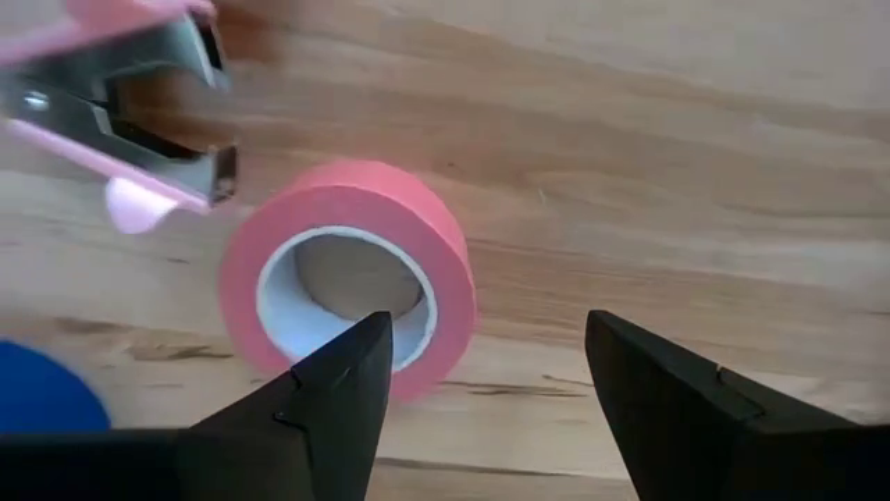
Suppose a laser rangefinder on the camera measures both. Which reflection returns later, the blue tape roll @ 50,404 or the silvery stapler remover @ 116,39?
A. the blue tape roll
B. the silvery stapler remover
A. the blue tape roll
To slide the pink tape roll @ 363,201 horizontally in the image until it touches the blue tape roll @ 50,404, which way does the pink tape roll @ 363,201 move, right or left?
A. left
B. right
A. left
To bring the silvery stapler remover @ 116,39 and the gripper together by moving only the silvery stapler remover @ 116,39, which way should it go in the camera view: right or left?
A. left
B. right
B. right
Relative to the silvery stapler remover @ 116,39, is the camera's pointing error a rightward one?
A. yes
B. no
A. yes
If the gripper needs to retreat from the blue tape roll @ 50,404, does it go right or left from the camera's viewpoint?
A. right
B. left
A. right
